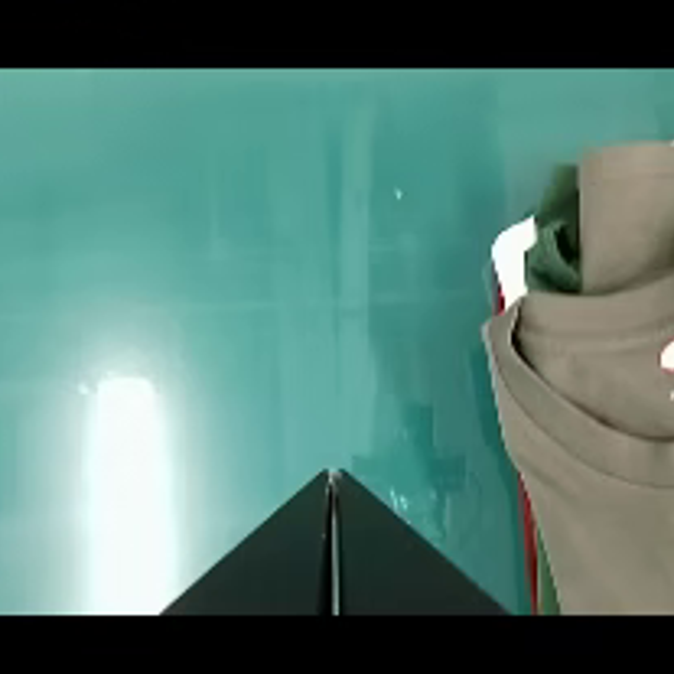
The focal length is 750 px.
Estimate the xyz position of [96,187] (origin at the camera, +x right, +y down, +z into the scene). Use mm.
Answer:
(-163, -101, 503)

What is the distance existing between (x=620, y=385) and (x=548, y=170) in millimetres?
207

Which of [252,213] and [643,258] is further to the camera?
[252,213]

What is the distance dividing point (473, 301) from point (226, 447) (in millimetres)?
184

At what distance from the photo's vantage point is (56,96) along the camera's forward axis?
51.3 cm

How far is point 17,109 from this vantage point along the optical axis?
51.4cm

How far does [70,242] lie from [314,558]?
430 millimetres

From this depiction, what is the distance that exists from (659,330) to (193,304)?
0.282 metres

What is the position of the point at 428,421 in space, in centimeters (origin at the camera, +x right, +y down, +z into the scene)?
(5.7, 5.4, 47.2)

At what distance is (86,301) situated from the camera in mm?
493

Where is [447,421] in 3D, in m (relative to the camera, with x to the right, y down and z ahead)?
(0.070, 0.053, 0.472)

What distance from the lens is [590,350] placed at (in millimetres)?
335

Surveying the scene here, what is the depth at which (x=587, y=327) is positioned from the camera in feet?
1.100

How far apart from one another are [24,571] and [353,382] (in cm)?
24.7

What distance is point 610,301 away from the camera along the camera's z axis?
0.333 meters

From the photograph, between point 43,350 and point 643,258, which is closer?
point 643,258

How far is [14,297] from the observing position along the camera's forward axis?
1.621 feet

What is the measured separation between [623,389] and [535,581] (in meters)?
0.173

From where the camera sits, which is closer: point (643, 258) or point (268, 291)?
point (643, 258)

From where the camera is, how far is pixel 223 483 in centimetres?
47.1

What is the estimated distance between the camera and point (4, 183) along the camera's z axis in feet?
1.660
